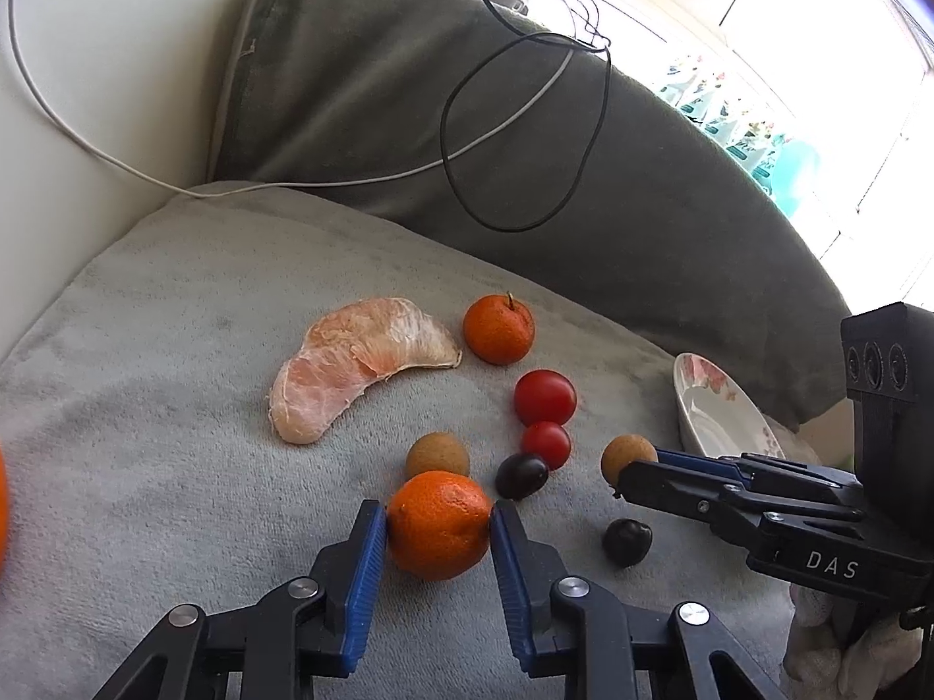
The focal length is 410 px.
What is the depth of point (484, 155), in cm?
25.5
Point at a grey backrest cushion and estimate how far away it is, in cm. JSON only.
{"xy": [668, 242], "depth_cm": 28.9}
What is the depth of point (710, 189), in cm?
24.4
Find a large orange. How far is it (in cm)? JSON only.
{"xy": [440, 511], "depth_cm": 11.7}
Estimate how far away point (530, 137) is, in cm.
24.0
